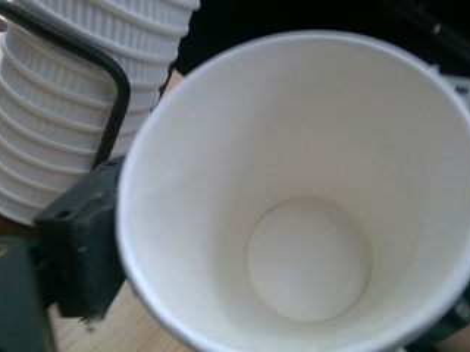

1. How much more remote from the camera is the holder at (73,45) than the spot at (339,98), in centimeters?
In this image, the holder at (73,45) is behind the spot at (339,98) by roughly 4.8 centimetres.
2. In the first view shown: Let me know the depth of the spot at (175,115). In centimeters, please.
The spot at (175,115) has a depth from the camera of 8.7 centimetres.
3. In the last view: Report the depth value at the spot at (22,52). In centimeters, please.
The camera's distance to the spot at (22,52) comes out to 14.9 centimetres.
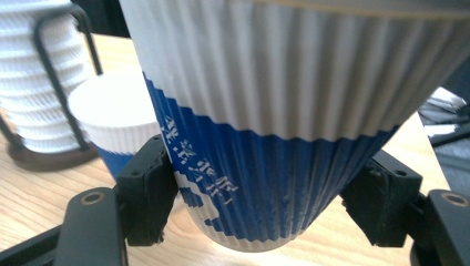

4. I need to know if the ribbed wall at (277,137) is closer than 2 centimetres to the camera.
no
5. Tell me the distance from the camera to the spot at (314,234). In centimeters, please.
In this image, the depth of the spot at (314,234) is roughly 17.4 centimetres.
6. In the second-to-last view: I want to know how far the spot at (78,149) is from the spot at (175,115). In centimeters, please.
The segment joining the spot at (78,149) and the spot at (175,115) has a length of 10.7 centimetres.
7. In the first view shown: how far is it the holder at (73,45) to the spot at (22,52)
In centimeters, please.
The distance of the holder at (73,45) from the spot at (22,52) is about 3.0 centimetres.
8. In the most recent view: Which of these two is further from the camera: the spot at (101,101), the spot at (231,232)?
Of the spot at (101,101) and the spot at (231,232), the one with the larger depth is the spot at (101,101).
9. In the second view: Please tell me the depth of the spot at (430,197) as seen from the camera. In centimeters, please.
The camera sees the spot at (430,197) at a depth of 6.2 centimetres.
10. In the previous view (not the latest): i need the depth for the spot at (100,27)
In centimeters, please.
The spot at (100,27) is at a depth of 14.0 centimetres.
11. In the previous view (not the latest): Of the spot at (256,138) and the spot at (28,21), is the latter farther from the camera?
yes
